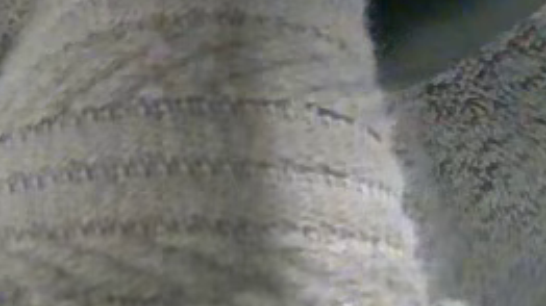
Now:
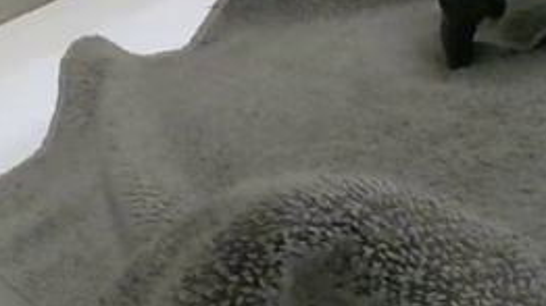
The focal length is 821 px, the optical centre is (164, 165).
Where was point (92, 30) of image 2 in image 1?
hidden
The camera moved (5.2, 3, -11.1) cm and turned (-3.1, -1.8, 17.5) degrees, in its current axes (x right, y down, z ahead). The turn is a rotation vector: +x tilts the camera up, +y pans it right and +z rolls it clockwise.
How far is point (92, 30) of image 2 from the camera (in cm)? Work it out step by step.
In image 1: hidden, so can't triangulate
Estimated depth: about 65.5 cm
